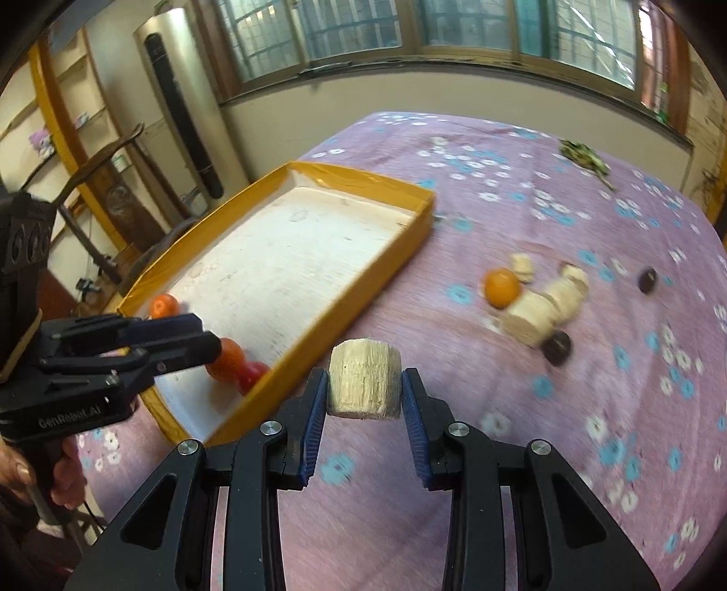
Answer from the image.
the yellow-rimmed tray at pixel 411,193 depth: 10.9 inches.
estimated depth of the spot at pixel 207,478: 2.4 inches.
the pale cut chunk at pixel 364,384 depth value: 4.0 inches.
estimated depth of the spot at pixel 565,284: 6.9 inches.
